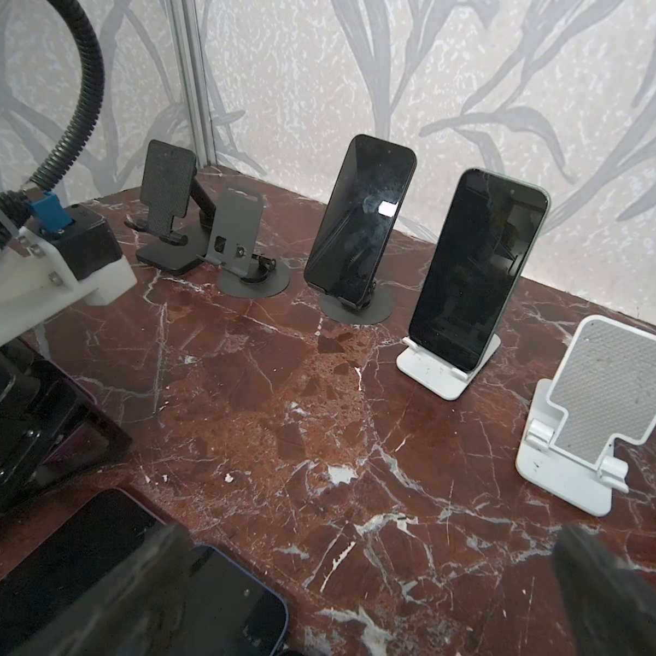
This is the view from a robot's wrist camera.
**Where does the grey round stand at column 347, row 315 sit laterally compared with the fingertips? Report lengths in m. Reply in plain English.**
The left/right gap between the gripper fingers and the grey round stand at column 347, row 315 measures 0.026 metres left.

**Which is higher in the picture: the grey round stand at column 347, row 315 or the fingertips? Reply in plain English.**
The grey round stand at column 347, row 315 is higher in the picture.

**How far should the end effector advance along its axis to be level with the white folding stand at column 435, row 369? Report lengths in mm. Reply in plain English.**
Measured along the approach axis, the fingertips are short of the white folding stand at column 435, row 369 by 227 millimetres.

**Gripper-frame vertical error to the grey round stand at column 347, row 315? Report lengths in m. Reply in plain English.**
The gripper's vertical error to the grey round stand at column 347, row 315, expressed in its own frame, is 0.078 metres down.

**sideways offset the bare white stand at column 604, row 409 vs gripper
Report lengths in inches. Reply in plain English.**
The lateral shift required before the jaws line up with the bare white stand at column 604, row 409 is 6.4 inches right.

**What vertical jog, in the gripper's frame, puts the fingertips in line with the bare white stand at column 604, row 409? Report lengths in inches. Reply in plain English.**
In the gripper's frame, the vertical correction needed to align with the bare white stand at column 604, row 409 is 2.8 inches down.

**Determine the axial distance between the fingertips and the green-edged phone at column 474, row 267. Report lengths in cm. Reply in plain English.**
The fingertips would come level with the green-edged phone at column 474, row 267 after a forward move of 22.5 centimetres.

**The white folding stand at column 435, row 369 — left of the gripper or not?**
no

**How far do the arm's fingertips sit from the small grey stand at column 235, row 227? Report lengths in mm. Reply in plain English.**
Straight-line range from the fingertips to the small grey stand at column 235, row 227: 355 millimetres.

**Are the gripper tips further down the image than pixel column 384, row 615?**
No.

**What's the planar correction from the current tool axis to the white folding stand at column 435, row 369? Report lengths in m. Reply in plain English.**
The sideways and vertical offset from the gripper's axis to the white folding stand at column 435, row 369 is 0.059 metres right and 0.094 metres down.

